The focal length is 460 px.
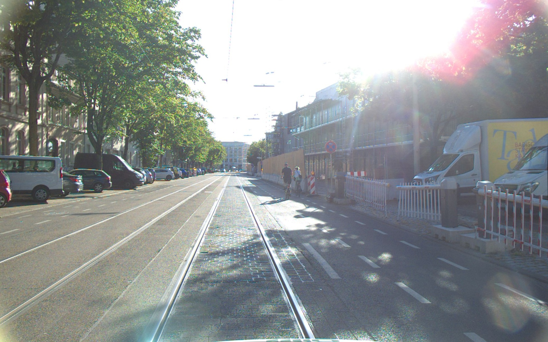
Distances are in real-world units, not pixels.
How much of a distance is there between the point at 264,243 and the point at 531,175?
847cm

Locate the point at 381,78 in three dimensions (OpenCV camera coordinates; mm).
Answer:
(5014, -4197, 22509)

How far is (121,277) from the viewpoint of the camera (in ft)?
21.2

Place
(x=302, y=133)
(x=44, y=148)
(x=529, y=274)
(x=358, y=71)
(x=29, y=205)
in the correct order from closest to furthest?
1. (x=529, y=274)
2. (x=29, y=205)
3. (x=358, y=71)
4. (x=44, y=148)
5. (x=302, y=133)

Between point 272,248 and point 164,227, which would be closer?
point 272,248

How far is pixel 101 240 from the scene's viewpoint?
32.0ft

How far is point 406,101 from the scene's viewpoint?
22.3m

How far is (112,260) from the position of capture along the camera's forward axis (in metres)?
7.67

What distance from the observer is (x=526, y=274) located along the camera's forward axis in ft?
24.4

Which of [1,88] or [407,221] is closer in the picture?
[407,221]

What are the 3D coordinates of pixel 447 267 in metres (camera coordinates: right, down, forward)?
(2.81, 1.58, 7.68)

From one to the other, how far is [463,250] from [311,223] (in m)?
4.83

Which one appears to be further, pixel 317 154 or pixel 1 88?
pixel 317 154

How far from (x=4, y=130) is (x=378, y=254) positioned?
93.8 ft

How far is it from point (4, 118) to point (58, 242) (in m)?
23.4

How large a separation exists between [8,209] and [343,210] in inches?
505

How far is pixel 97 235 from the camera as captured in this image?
10.5 metres

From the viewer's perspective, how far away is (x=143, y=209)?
56.6 feet

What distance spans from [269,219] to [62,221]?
608 centimetres

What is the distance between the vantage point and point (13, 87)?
98.6 feet

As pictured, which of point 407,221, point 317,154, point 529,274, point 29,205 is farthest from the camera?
point 317,154

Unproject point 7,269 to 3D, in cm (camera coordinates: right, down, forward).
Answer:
(-410, 146, 697)

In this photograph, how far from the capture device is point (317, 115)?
56.7 m
